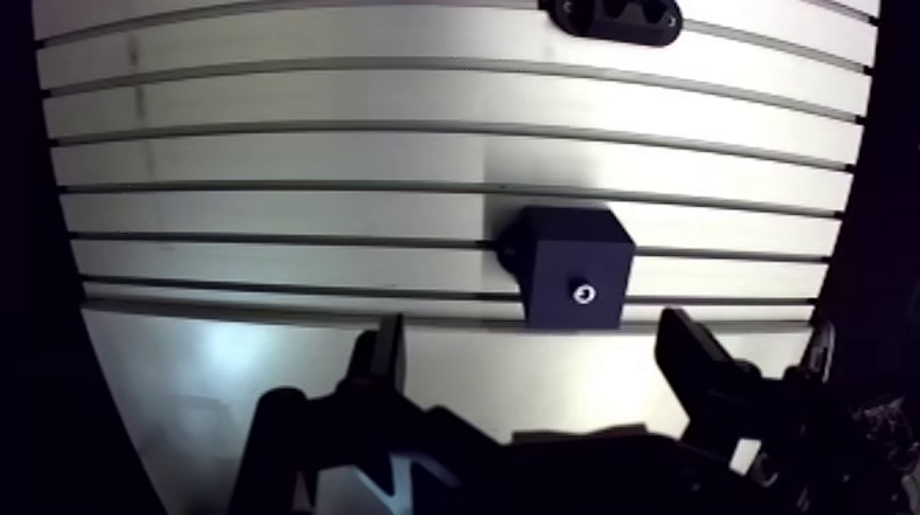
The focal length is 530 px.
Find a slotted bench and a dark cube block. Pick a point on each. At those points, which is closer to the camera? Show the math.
Slotted bench: pixel (274, 149), depth: about 40.9 cm
Dark cube block: pixel (568, 260), depth: about 37.1 cm
Depths: 37.1 < 40.9
Closer to the camera: dark cube block
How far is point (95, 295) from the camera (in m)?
0.478
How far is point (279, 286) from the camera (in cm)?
47.1
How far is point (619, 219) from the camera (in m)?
0.429
